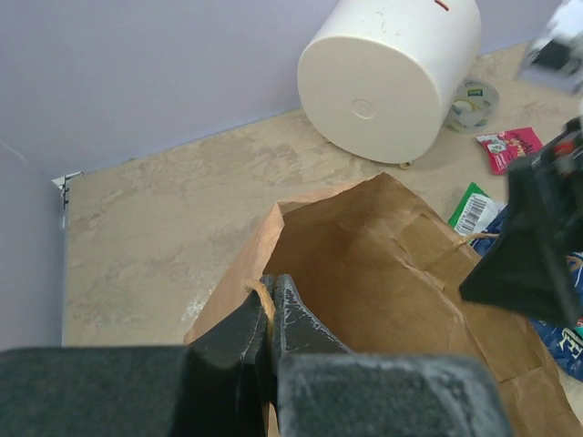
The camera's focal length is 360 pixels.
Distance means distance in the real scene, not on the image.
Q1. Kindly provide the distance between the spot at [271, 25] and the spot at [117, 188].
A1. Approximately 16.1 inches

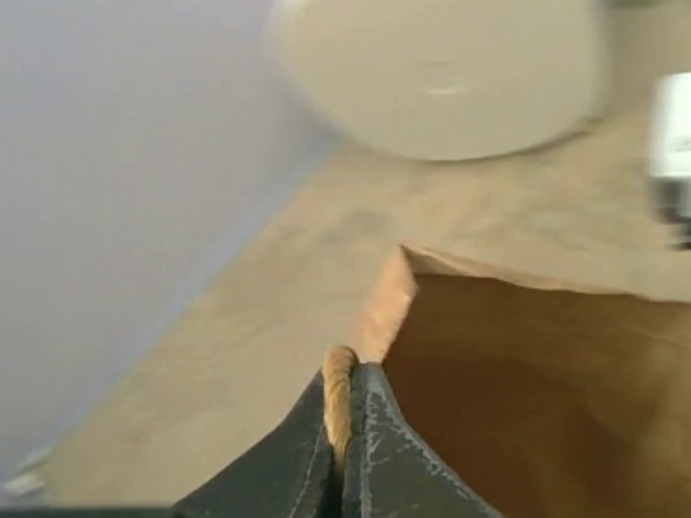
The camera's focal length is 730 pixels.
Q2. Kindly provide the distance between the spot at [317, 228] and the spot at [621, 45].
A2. Approximately 12.6 inches

